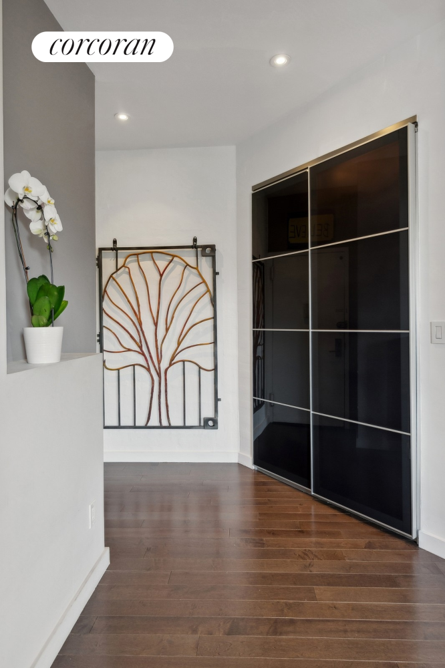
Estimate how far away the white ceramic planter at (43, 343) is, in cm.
152.6
